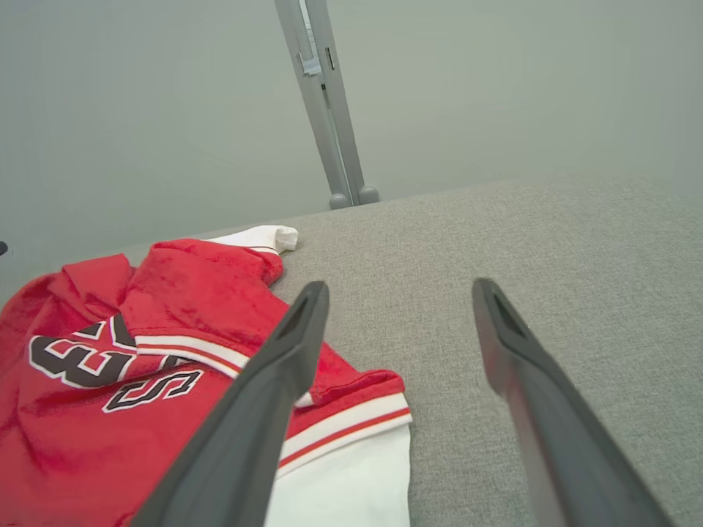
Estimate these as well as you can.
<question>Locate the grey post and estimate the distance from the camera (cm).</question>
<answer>(x=329, y=110), 67.7 cm</answer>
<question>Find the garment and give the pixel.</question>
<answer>(x=66, y=424)</answer>
